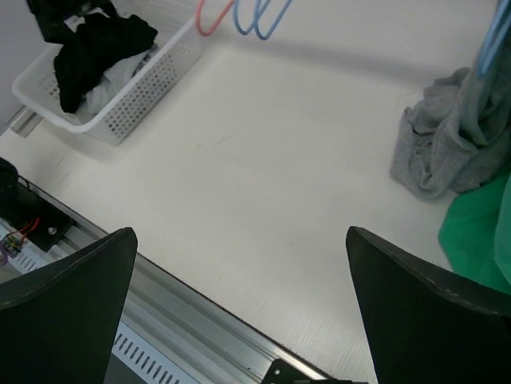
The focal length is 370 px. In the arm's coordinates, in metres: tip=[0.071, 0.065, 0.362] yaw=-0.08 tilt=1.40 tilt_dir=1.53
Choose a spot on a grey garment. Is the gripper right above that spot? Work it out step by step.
Grey garment: pixel (454, 140)
Going straight down, the gripper lands at: (311, 346)
Gap right in the picture: about 0.190 m
Gap up in the picture: about 0.199 m
Picture right, in the arm's axes = (cos(yaw), sin(yaw)) = (cos(-0.08), sin(-0.08)) = (0.997, -0.080)
Picture up, in the arm's axes = (-sin(yaw), cos(yaw)) = (0.080, 0.997)
Move = gap right * picture right + gap up * picture up = 0.190 * (0.997, -0.080) + 0.199 * (0.080, 0.997) = (0.205, 0.183) m
New position = tip + move = (0.071, 0.065) + (0.205, 0.183) = (0.276, 0.248) m
Length of the move = sqrt(0.205^2 + 0.183^2) = 0.275 m
Lined up (within 0.02 m)? 0.275 >= 0.02, so no
